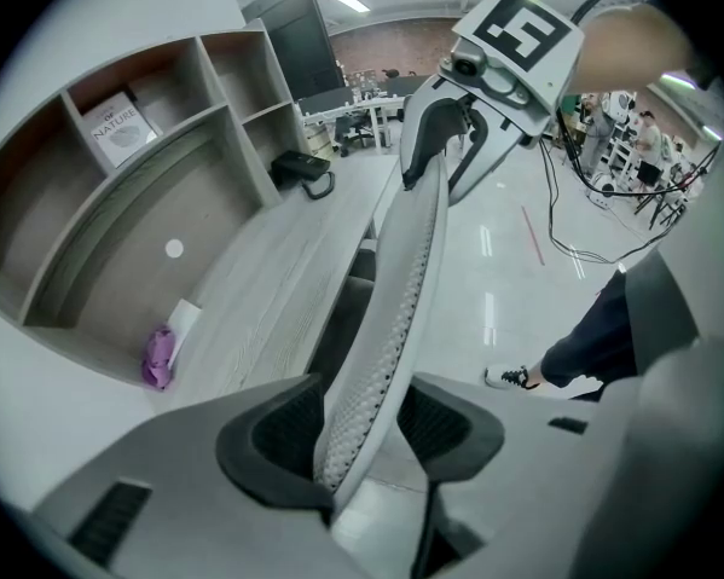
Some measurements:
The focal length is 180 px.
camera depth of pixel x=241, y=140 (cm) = 36.0
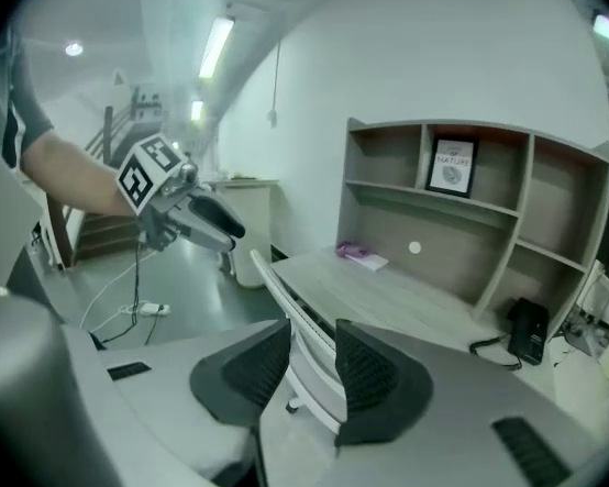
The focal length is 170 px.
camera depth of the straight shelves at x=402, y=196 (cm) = 60.3
